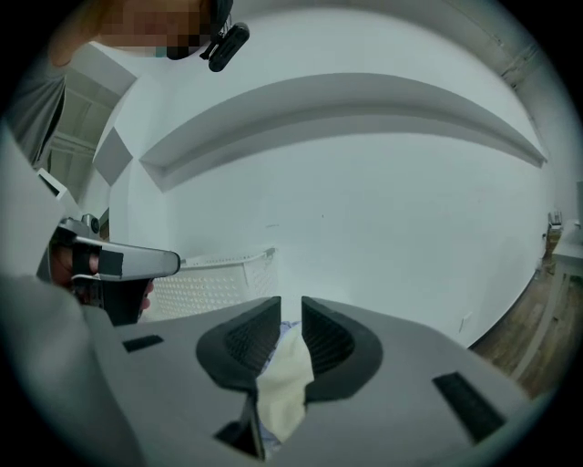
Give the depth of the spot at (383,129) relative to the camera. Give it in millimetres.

396 millimetres.

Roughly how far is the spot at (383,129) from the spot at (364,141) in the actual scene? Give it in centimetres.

10.8 centimetres.

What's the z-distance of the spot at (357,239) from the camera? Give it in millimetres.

416 millimetres.

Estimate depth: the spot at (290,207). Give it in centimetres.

44.9 centimetres.

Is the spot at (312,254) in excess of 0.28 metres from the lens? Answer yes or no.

Yes.

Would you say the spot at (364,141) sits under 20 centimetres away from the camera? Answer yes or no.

No.

